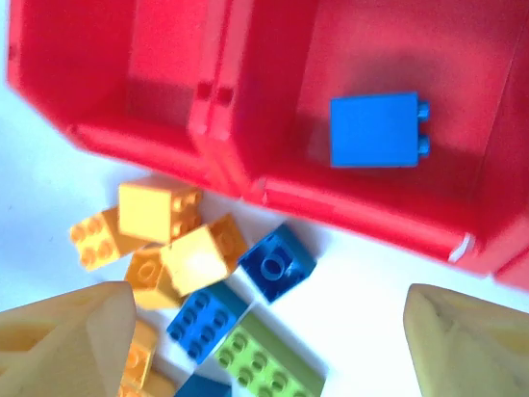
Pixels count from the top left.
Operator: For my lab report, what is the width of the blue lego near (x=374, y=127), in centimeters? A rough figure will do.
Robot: The blue lego near (x=374, y=127): about 4 cm.
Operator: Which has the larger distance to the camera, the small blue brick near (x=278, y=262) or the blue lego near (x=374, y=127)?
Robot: The small blue brick is the farther one.
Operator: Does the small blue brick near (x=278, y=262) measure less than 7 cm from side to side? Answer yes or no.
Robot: Yes.
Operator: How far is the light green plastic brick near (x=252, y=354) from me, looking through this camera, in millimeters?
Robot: The depth is 230 mm.
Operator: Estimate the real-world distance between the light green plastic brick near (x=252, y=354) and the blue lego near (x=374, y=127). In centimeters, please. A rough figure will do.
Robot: 16 cm
